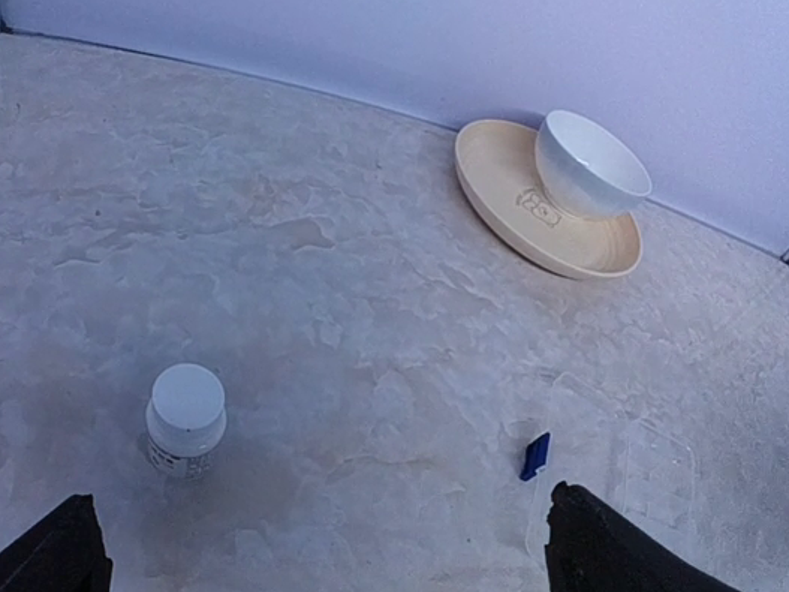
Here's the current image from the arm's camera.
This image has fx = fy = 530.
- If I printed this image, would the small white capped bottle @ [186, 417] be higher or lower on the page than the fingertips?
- The small white capped bottle @ [186, 417] is higher in the image.
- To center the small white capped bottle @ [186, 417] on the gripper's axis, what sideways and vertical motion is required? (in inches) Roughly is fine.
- The gripper should go 2 inches to the left and 2 inches down.
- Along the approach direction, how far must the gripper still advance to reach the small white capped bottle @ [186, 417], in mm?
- Approx. 82 millimeters.
